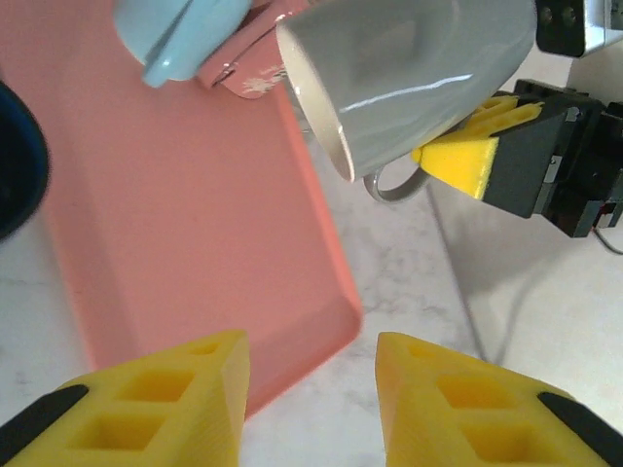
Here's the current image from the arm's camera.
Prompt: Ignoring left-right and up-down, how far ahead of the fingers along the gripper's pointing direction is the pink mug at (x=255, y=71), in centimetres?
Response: Around 31.7 centimetres to go.

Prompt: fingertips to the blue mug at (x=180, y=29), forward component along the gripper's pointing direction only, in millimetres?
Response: The blue mug at (x=180, y=29): 233 millimetres.

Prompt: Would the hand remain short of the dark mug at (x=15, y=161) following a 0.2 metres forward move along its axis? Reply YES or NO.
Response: NO.

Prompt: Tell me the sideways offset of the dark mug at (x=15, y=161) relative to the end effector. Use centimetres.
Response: It comes to 14.0 centimetres to the left.

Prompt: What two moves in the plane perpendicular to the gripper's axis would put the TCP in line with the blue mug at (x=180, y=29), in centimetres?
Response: The gripper should go 9.7 centimetres to the left and 6.6 centimetres up.

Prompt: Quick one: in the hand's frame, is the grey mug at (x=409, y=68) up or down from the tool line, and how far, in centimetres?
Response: The TCP, moving up or down in the end effector's frame to center on the grey mug at (x=409, y=68), needs to go 5.5 centimetres up.

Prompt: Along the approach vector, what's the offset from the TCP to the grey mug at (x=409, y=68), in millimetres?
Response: Looks like 97 millimetres.

